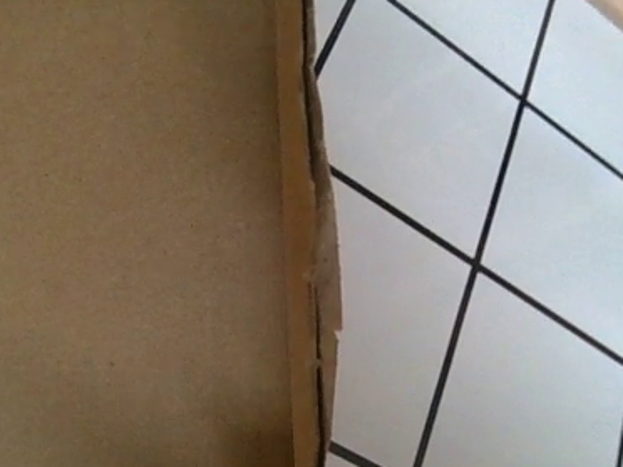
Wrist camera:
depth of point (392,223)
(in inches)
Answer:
Roughly 10.8 inches from the viewpoint.
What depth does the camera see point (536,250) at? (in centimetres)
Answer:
Roughly 30.7 centimetres.
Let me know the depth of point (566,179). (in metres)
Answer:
Roughly 0.333 metres from the viewpoint.
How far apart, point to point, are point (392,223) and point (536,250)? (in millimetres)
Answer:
Approximately 79 millimetres.
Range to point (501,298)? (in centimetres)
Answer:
It's 28.8 centimetres away.
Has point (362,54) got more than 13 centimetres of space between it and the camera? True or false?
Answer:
True
